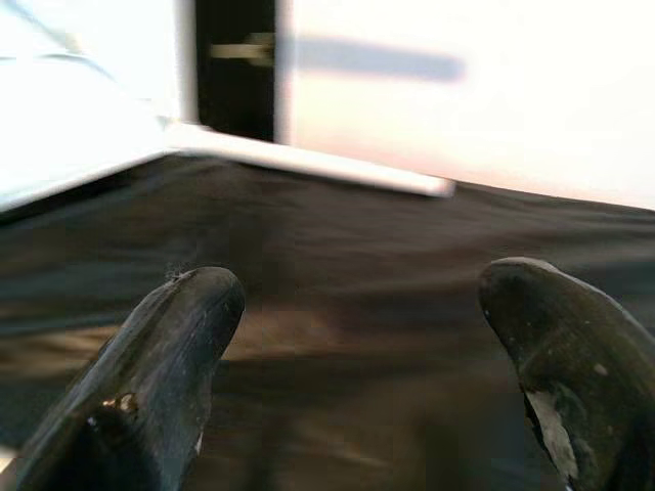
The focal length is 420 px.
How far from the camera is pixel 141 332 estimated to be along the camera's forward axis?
0.066 meters

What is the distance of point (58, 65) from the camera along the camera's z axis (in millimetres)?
410

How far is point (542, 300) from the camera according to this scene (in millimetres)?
77

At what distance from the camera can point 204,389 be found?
77 mm

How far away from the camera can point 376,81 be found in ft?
2.189

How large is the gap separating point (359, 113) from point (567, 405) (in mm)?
665

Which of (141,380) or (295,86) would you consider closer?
(141,380)

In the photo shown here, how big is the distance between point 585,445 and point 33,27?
19.68 inches

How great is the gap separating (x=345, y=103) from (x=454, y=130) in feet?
0.612

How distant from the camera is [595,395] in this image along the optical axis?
0.207ft

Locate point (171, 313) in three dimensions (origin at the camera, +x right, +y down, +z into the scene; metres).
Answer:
(-0.027, 0.013, 0.070)

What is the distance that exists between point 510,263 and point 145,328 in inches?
2.98

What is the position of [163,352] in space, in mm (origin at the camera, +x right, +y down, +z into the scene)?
(-26, 18, 64)

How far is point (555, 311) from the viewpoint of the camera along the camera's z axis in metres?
0.073

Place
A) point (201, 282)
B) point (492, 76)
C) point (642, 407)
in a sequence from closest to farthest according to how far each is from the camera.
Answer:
1. point (642, 407)
2. point (201, 282)
3. point (492, 76)

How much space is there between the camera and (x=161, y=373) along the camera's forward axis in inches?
2.46

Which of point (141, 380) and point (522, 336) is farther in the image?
point (522, 336)

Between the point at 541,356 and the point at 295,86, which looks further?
the point at 295,86

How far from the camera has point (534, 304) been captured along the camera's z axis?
0.258ft

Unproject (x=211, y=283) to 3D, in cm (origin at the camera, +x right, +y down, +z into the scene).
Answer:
(-2.3, 0.9, 8.2)

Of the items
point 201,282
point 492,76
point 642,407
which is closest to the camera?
point 642,407

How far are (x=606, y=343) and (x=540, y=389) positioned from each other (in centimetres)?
1.7

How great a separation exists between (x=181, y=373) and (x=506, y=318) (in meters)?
0.066
